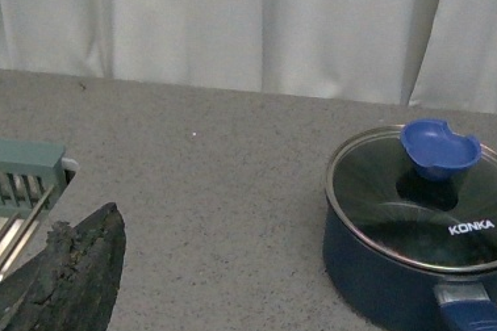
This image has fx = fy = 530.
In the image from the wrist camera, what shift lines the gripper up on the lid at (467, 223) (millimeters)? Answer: 126 mm to the right and 197 mm down
